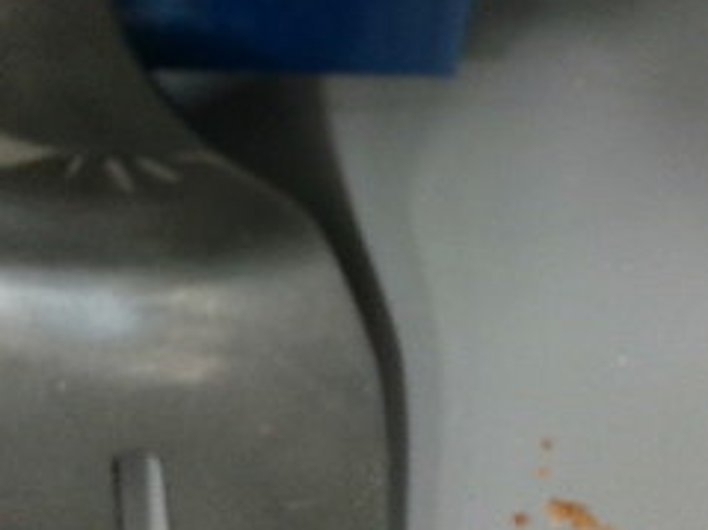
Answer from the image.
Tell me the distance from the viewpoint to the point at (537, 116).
about 7.1 centimetres
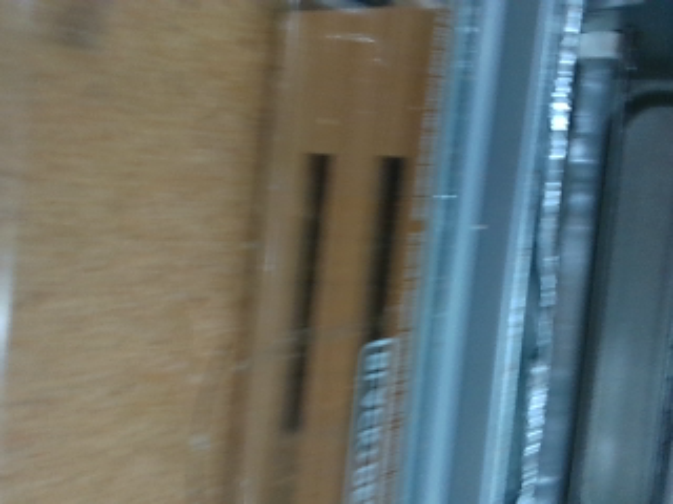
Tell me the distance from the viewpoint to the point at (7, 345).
about 13.6 centimetres
